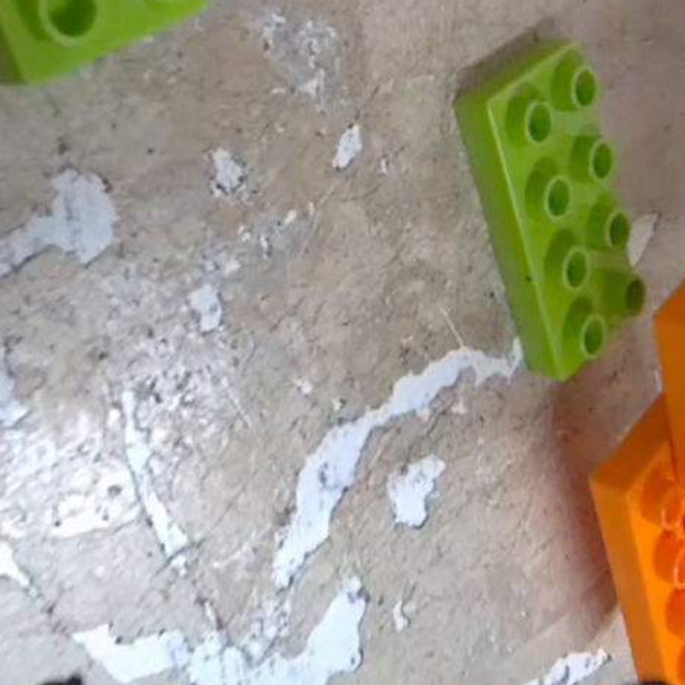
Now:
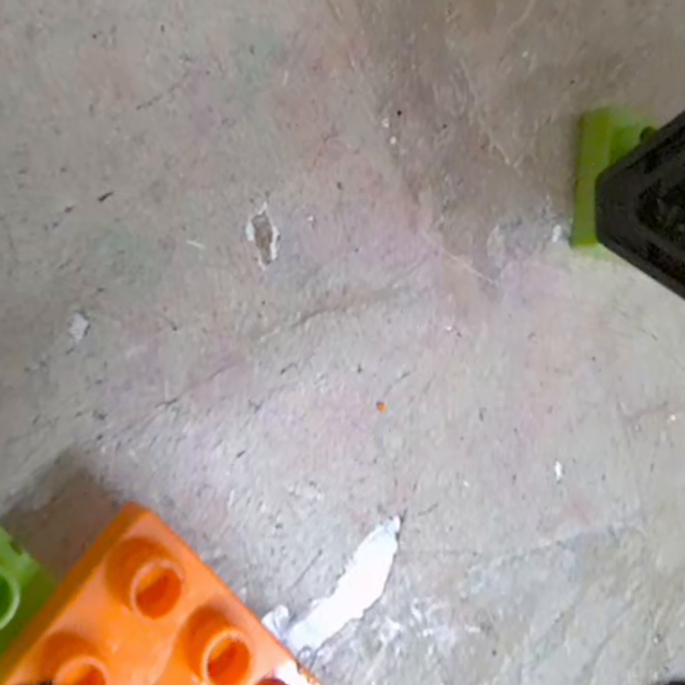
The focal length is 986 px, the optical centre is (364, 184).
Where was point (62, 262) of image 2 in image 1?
out of view
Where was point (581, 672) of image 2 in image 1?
out of view
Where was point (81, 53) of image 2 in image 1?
out of view
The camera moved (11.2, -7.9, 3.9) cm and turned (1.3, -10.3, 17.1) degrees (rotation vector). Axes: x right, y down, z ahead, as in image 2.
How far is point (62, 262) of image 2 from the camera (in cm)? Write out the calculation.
In image 1: out of view, so can't triangulate
Estimated depth ~ 17.0 cm
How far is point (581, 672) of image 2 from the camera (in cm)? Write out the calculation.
In image 1: out of view, so can't triangulate
Estimated depth ~ 21.5 cm
